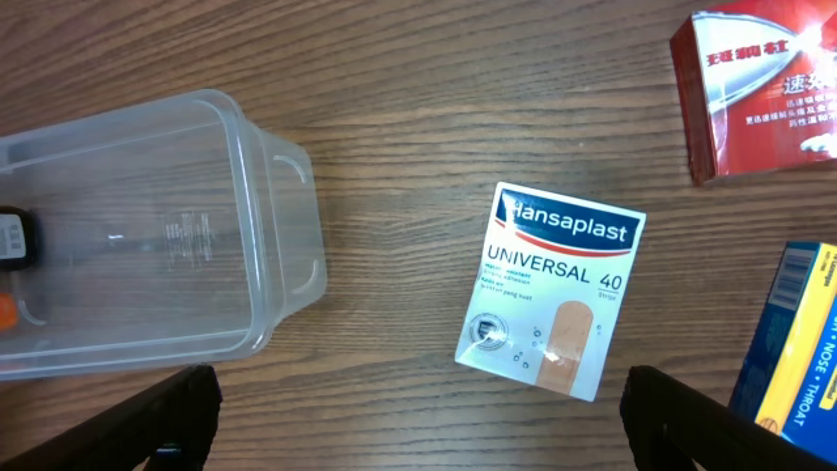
### Along the direction of approach, how far does the red box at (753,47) lie ahead of the tips? No need to be exact.
16 cm

### Looking at this frame, should the TCP go left to align with the red box? (yes/no)
no

